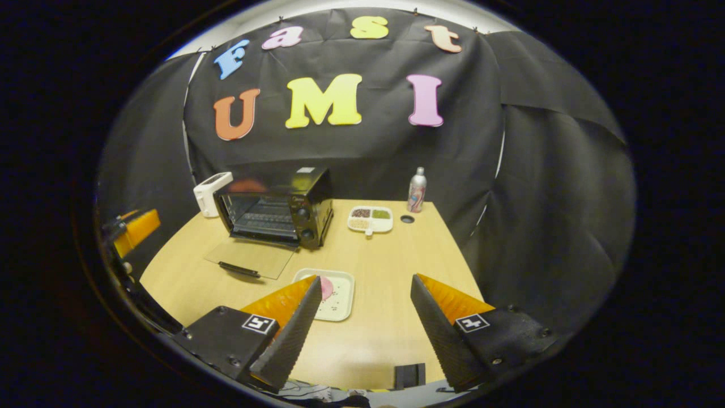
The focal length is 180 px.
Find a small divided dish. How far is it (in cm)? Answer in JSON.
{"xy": [371, 219], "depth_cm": 64.4}
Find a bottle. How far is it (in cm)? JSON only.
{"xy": [416, 191], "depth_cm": 64.5}
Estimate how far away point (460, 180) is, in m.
0.77
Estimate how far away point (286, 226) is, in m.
0.55
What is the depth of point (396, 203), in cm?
77.7
